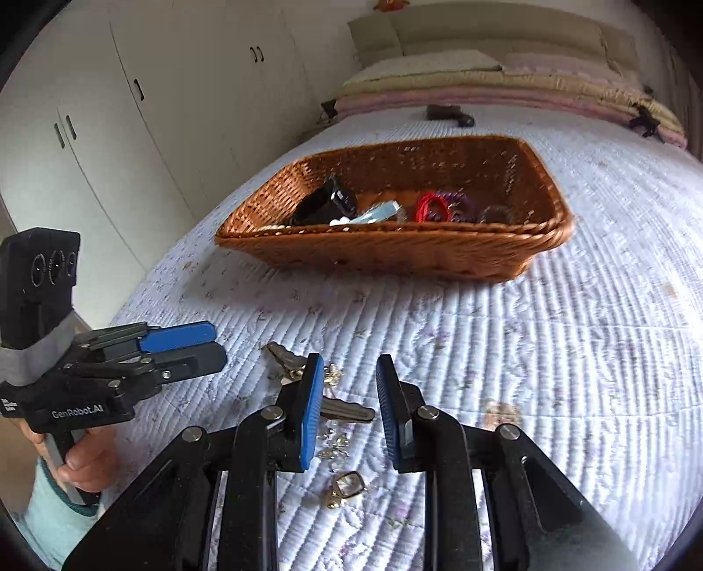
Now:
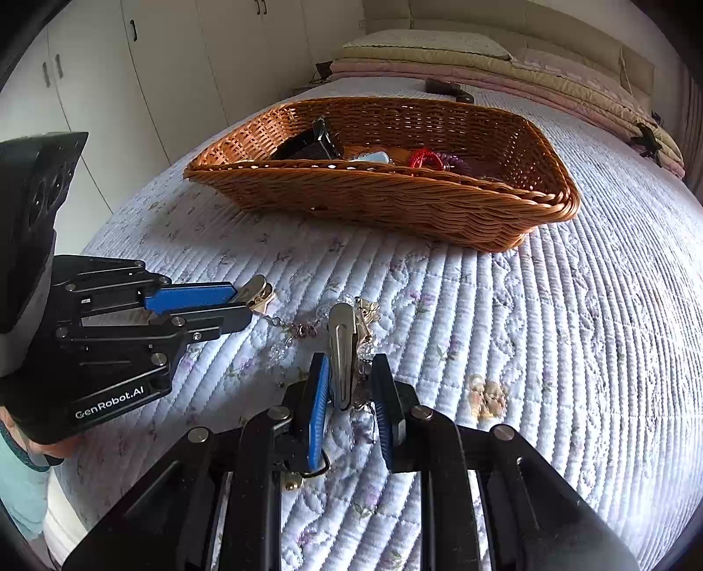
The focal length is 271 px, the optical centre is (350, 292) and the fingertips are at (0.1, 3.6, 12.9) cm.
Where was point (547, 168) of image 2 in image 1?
[541, 192]
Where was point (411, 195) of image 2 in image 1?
[419, 247]
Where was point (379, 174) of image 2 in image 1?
[388, 233]
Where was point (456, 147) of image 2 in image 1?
[461, 180]
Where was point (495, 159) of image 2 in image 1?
[497, 186]
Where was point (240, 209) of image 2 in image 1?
[269, 267]
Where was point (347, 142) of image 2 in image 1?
[360, 190]
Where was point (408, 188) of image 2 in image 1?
[414, 242]
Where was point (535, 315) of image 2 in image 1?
[544, 336]
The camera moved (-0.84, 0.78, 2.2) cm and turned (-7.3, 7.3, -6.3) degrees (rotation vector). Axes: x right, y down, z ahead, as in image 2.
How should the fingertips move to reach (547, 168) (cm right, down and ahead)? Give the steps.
In image 1: (541, 192)
Lens distortion: too large to triangulate
Depth ≈ 13.0 cm
Right of the camera ≈ 13.0 cm
Down from the camera ≈ -8.3 cm
From the fingertips = (right, down, depth) − fingertips = (13.0, -8.3, 13.0) − (0.1, 3.6, 12.9) = (12.9, -11.9, 0.1) cm
Would closing now pinch that exact spot? no
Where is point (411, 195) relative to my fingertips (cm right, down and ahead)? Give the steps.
In image 1: (419, 247)
Lens distortion: too large to triangulate
Depth ≈ 13.0 cm
Right of the camera ≈ 3.1 cm
Down from the camera ≈ -5.0 cm
From the fingertips = (right, down, depth) − fingertips = (3.1, -5.0, 13.0) − (0.1, 3.6, 12.9) = (3.0, -8.6, 0.1) cm
Would closing now pinch that exact spot? no
